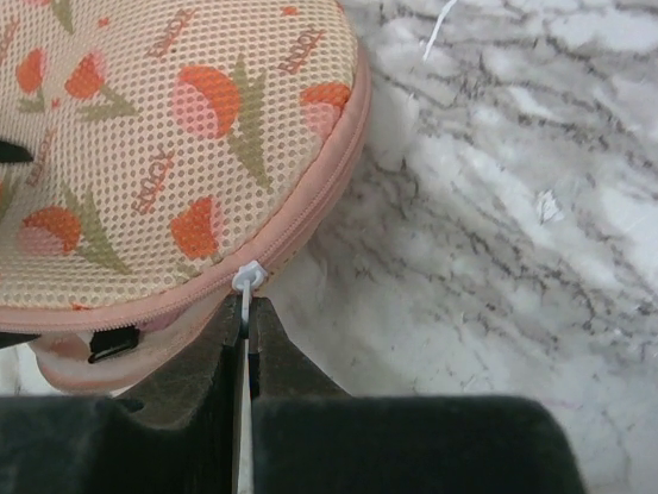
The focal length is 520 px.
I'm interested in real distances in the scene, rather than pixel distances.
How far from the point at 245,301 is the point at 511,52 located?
0.436 feet

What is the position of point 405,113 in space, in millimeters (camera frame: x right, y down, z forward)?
(29, -51, 202)

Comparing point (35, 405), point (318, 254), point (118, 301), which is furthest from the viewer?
point (318, 254)

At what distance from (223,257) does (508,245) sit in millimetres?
102

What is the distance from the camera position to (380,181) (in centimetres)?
20.4

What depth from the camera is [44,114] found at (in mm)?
179

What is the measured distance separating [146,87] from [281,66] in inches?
1.83

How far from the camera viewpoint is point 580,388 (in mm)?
177

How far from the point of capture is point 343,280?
207 mm

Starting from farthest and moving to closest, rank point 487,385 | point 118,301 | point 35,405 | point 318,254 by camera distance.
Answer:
point 318,254
point 487,385
point 118,301
point 35,405

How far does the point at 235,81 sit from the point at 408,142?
72 mm

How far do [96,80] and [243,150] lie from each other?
0.220 feet

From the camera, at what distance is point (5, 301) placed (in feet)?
0.461

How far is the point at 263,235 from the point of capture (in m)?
0.147

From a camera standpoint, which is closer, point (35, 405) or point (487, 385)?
point (35, 405)

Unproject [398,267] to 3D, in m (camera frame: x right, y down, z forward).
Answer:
(0.025, 0.008, 0.200)

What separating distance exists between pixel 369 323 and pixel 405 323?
0.54 inches

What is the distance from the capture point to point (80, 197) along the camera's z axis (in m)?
0.161

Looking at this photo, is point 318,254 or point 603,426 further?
point 318,254

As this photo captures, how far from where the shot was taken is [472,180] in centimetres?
19.3

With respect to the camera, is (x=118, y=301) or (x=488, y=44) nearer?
(x=118, y=301)

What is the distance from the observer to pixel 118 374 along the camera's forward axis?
17.7 centimetres

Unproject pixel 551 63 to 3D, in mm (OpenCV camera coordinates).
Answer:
(76, -63, 186)
